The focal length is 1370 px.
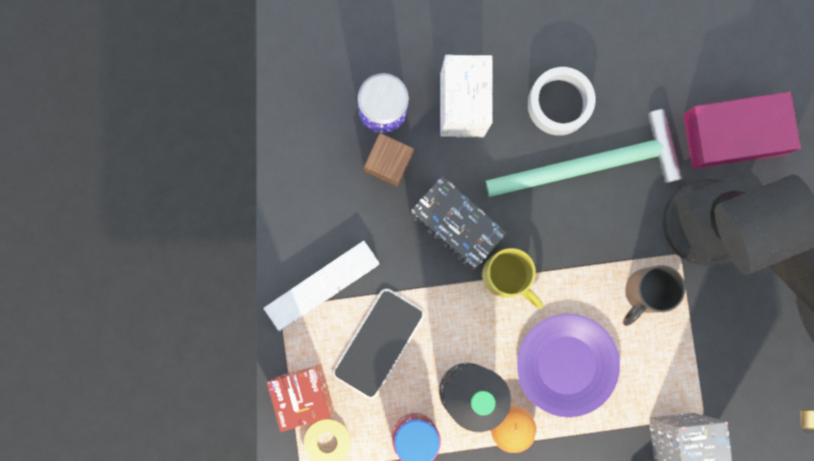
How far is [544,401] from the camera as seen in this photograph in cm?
208.1

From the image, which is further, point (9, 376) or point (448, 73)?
point (9, 376)

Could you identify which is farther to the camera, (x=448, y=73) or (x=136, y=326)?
(x=136, y=326)

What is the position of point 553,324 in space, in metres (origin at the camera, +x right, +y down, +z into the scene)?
(0.223, 0.143, 2.089)

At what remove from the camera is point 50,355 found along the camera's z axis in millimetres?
2835

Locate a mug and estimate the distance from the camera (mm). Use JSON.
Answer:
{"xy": [653, 291], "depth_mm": 2107}

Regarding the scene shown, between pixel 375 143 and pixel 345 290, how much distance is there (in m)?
0.231

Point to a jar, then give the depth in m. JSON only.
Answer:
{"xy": [416, 438], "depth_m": 1.966}

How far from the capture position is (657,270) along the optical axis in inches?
82.26

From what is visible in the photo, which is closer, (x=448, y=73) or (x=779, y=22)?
(x=448, y=73)

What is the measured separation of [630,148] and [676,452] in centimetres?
47.5

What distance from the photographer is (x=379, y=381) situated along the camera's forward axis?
2.084 metres

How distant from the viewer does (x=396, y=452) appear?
1.966 m

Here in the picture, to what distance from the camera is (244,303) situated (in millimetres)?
2851

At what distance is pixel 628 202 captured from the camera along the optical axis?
6.962 ft

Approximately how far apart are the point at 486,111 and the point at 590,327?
14.85 inches

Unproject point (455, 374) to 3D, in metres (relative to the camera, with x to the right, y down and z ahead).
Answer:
(0.068, 0.201, 1.917)

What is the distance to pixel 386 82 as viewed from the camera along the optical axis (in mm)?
2015

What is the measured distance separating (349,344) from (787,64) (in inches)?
31.83
